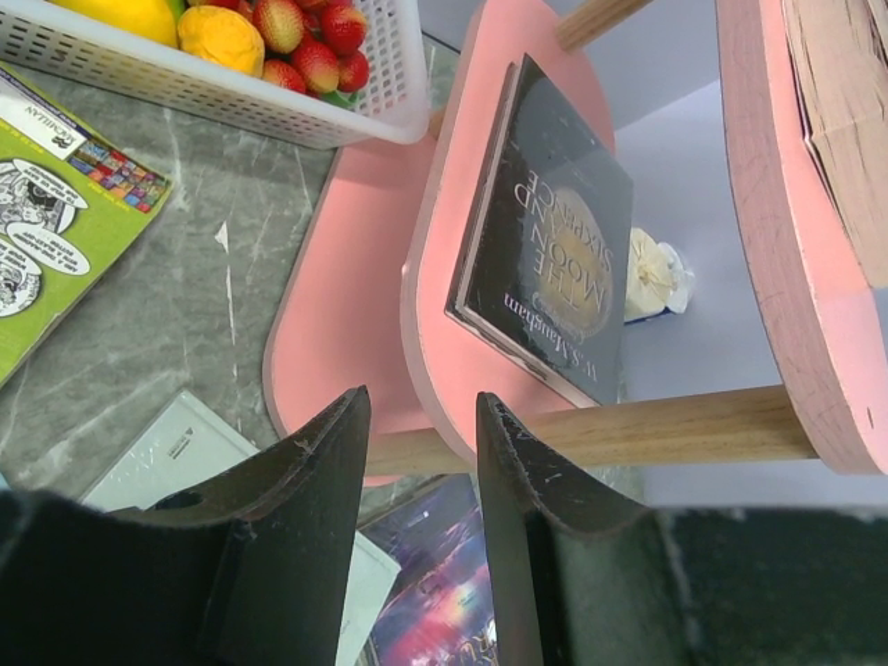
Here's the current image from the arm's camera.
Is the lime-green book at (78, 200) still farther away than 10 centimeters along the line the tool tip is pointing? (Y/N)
Y

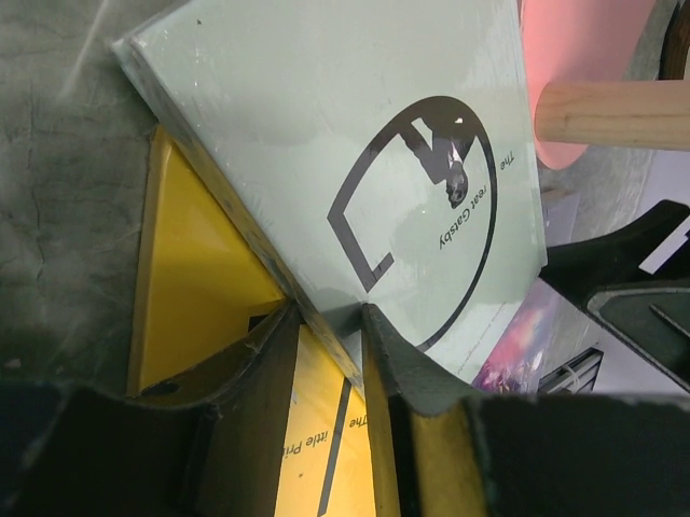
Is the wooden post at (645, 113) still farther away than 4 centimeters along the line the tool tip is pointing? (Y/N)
Y

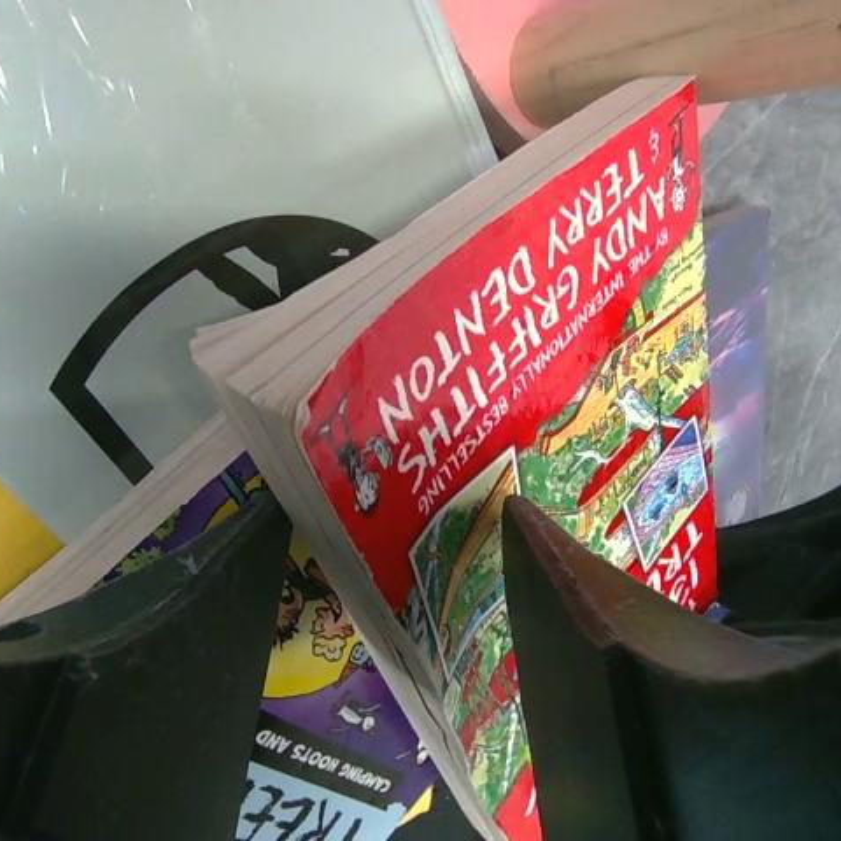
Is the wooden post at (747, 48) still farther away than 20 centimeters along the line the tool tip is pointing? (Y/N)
N

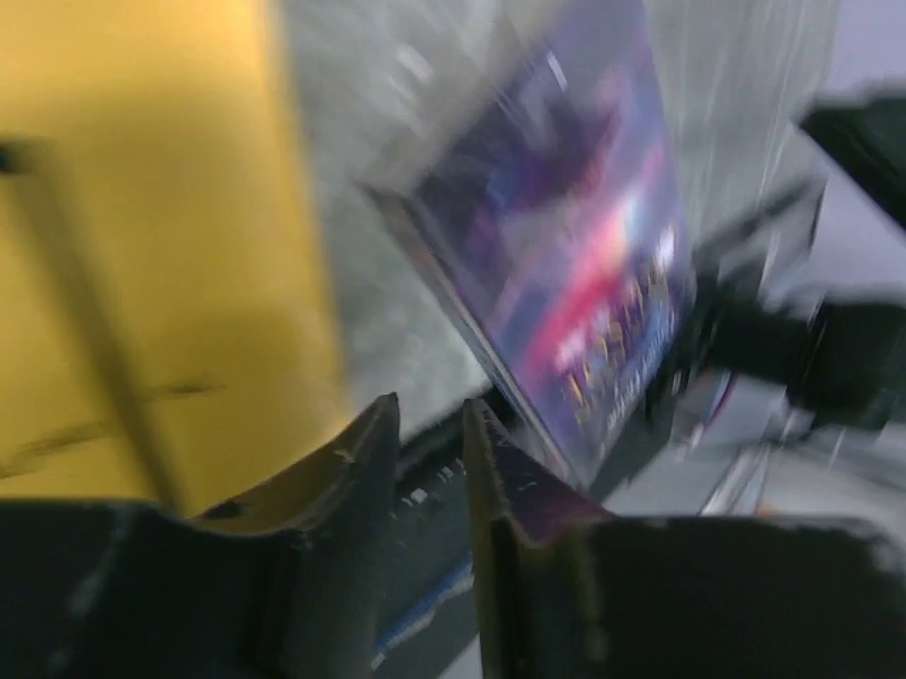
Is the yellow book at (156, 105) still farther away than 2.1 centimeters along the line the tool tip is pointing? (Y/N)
Y

